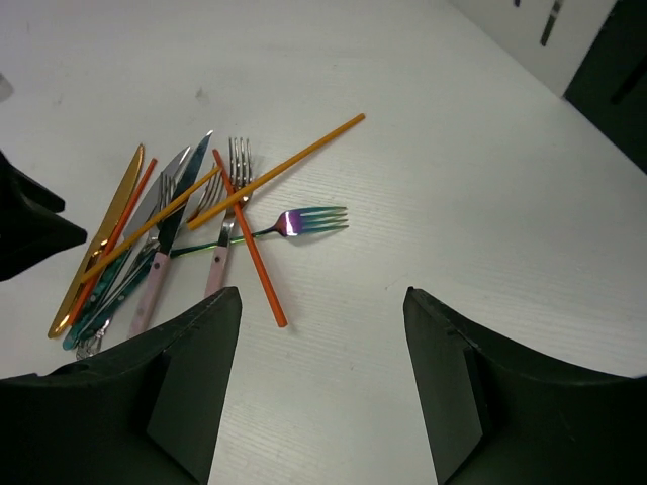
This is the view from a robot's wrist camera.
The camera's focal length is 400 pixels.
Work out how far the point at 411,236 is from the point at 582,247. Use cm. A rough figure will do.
12 cm
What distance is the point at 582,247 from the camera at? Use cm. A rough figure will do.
29 cm
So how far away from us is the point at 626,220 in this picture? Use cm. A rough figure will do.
28 cm
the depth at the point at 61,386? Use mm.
53 mm
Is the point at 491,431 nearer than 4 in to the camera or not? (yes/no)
Yes
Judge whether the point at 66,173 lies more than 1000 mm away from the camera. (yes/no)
No
